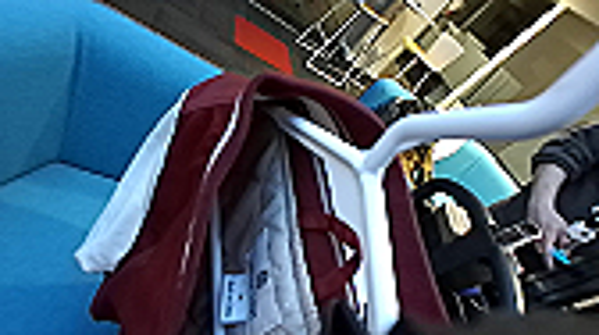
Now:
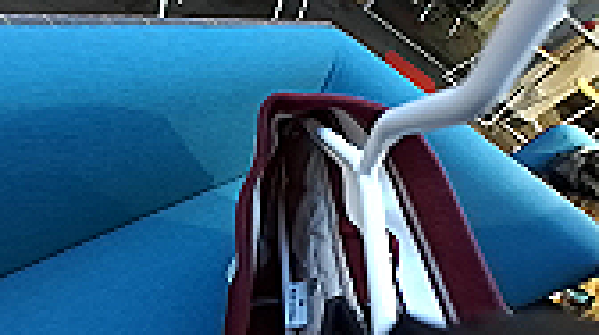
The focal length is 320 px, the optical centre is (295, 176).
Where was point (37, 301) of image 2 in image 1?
out of view
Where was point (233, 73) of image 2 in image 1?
out of view
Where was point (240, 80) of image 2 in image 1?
out of view
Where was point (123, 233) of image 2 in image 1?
out of view
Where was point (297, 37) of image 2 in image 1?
out of view
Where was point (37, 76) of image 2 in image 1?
out of view
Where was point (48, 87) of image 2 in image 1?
out of view
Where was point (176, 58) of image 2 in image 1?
out of view
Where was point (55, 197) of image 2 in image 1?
out of view
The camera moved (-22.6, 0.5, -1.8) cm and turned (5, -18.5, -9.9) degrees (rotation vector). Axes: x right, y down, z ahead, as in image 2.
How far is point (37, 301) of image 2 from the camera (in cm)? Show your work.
Match in image 1: out of view, so can't triangulate
Depth ≈ 44.1 cm
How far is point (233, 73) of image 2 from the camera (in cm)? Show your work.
Match in image 1: out of view, so can't triangulate
Depth ≈ 50.6 cm
